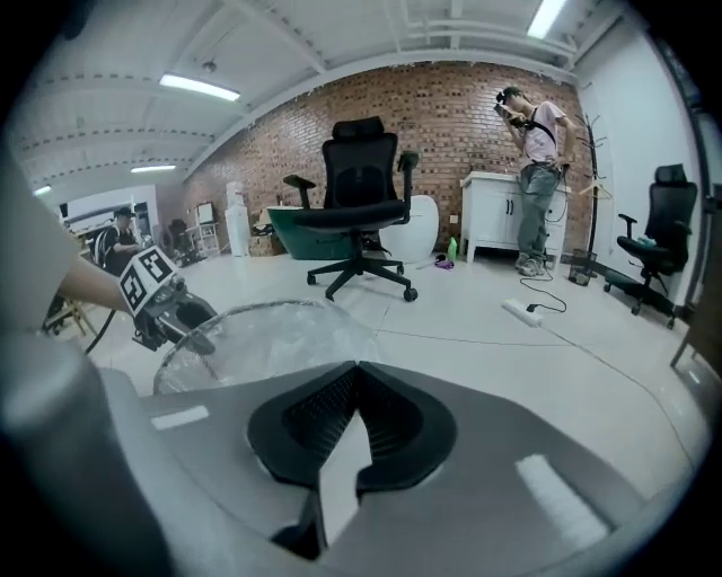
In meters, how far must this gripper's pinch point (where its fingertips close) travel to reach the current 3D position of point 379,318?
0.601

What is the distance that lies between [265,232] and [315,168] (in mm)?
1152

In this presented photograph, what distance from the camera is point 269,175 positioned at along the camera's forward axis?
7.618ft

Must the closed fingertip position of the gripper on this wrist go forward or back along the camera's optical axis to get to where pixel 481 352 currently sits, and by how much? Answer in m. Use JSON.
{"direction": "forward", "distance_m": 0.346}

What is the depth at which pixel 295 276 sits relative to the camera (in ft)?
4.291

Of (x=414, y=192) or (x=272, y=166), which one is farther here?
(x=272, y=166)

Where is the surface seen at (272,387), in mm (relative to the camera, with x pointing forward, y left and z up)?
(68, 41, -49)

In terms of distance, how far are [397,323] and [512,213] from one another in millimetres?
1456

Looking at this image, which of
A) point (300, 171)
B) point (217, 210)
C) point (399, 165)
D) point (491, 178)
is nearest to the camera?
point (399, 165)

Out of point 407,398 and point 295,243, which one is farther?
point 295,243

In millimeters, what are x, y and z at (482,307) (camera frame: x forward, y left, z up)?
(700, -578, -113)

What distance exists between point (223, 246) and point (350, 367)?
465.6cm

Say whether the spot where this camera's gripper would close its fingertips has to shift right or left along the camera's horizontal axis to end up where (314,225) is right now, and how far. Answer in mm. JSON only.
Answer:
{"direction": "left", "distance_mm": 184}

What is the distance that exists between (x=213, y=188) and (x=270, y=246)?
8.998 feet

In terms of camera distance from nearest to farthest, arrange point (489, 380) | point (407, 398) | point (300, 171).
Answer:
point (407, 398) < point (489, 380) < point (300, 171)

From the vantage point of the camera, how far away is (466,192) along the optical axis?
1.420 m

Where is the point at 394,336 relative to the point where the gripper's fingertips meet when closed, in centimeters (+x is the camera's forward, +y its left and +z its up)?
(47.2, -12.8, -13.4)

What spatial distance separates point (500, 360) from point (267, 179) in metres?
3.370

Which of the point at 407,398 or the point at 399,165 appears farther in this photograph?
the point at 399,165

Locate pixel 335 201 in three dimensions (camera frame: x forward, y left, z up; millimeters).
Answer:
(1061, 161, 546)

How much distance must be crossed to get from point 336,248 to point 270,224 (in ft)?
4.005

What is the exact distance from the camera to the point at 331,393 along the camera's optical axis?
0.081m

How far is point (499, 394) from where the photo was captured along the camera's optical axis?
30.5 cm

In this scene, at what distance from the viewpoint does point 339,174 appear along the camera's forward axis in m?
1.015

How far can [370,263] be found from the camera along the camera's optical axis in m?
0.951

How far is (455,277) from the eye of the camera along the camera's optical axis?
1.077 m

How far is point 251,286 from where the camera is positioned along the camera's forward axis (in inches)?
45.29
